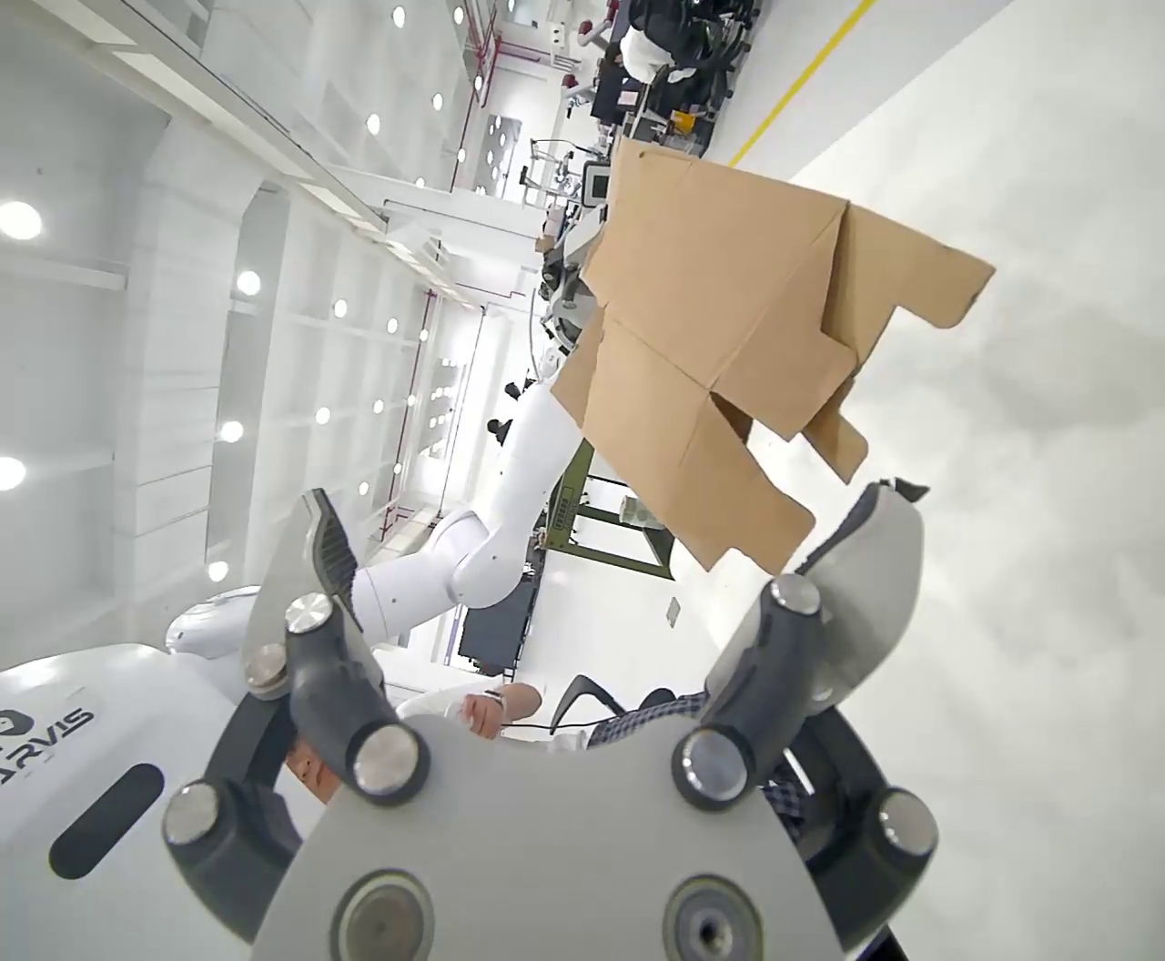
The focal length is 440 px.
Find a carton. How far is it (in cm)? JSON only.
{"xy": [746, 298], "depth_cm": 16.6}
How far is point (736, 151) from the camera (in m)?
2.64
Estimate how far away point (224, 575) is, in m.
4.44
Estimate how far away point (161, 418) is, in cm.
341.8
